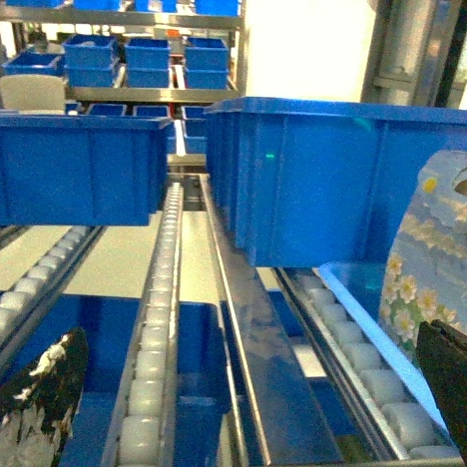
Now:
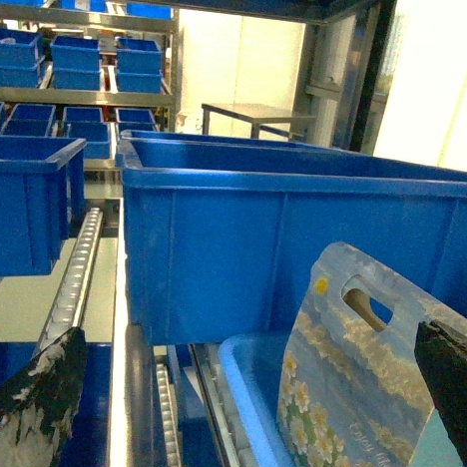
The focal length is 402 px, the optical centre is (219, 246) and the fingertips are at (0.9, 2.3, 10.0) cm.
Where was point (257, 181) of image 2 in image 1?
[360, 109]
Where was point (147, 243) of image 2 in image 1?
[258, 168]
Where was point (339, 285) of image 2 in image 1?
[449, 180]
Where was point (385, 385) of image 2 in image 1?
out of view
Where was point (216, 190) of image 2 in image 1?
[322, 116]
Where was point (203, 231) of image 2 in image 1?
[308, 157]
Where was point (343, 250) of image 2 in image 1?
[451, 153]
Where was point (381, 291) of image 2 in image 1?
out of view
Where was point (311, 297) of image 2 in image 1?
[420, 197]
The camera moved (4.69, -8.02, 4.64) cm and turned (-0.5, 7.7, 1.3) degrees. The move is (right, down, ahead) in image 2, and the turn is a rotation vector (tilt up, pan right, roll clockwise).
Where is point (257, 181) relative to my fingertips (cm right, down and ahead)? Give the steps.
Same point in image 1: (360, 109)
Lens distortion: small
Without the rotation = (360, 109) rotated by (0.5, -7.7, -1.3) degrees = (299, 108)
Disparity in y = 108 − 181 = -73 px
Pixels from centre = 108 − 246 = -138 px
Depth = (focal length × move down − pixels from centre × move ahead) ÷ disparity = (402 × (-8.02) − (-138) × 4.64) ÷ (-73) = (-3224.04 − (-640.32)) ÷ (-73) = -2583.72 ÷ (-73) = 35.4 cm
Right of the camera = (x − centre x) × depth ÷ focal length = (257 − 219) × 35.4 ÷ 402 = 3.3 cm
Down from the camera = (y − centre y) × depth ÷ focal length = (181 − 246) × 35.4 ÷ 402 = -5.7 cm
Offset = (right, down, depth) − fingertips = (3.3, -5.7, 35.4) − (0.9, 2.3, 10.0) = (2.4, -8.0, 25.4) cm
Between the fingers? no
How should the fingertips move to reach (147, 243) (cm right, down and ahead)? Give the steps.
Same point in image 1: (258, 168)
Lens distortion: small
Without the rotation = (258, 168) rotated by (0.5, -7.7, -1.3) degrees = (202, 164)
Disparity in y = 164 − 243 = -79 px
Pixels from centre = 164 − 246 = -82 px
Depth = (focal length × move down − pixels from centre × move ahead) ÷ disparity = (402 × (-8.02) − (-82) × 4.64) ÷ (-79) = (-3224.04 − (-380.48)) ÷ (-79) = -2843.56 ÷ (-79) = 36.0 cm
Right of the camera = (x − centre x) × depth ÷ focal length = (147 − 219) × 36.0 ÷ 402 = -6.4 cm
Down from the camera = (y − centre y) × depth ÷ focal length = (243 − 246) × 36.0 ÷ 402 = -0.3 cm
Offset = (right, down, depth) − fingertips = (-6.4, -0.3, 36.0) − (0.9, 2.3, 10.0) = (-7.3, -2.6, 26.0) cm
Between the fingers? no
